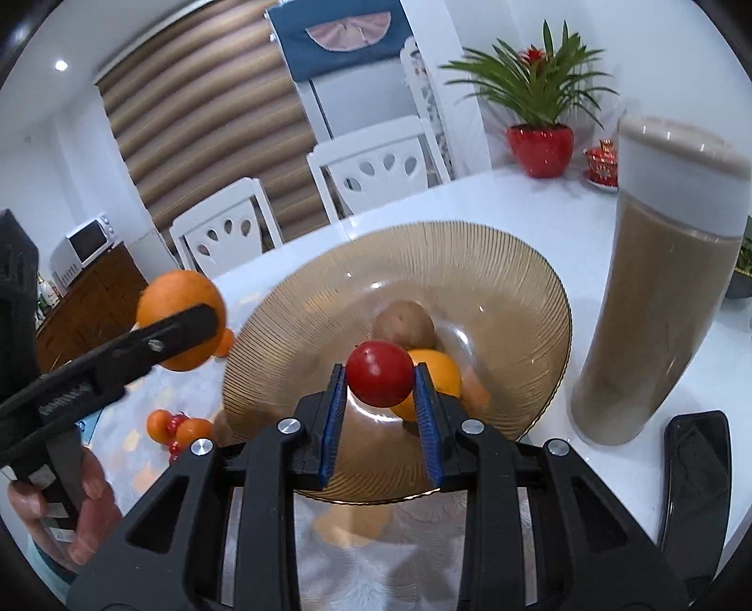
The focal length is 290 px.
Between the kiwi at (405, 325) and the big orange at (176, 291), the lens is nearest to the big orange.
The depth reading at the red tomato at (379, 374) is 108mm.
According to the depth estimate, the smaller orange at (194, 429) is 216mm from the camera.
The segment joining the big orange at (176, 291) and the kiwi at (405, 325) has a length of 167mm.
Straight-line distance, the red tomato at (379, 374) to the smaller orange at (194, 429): 226mm.
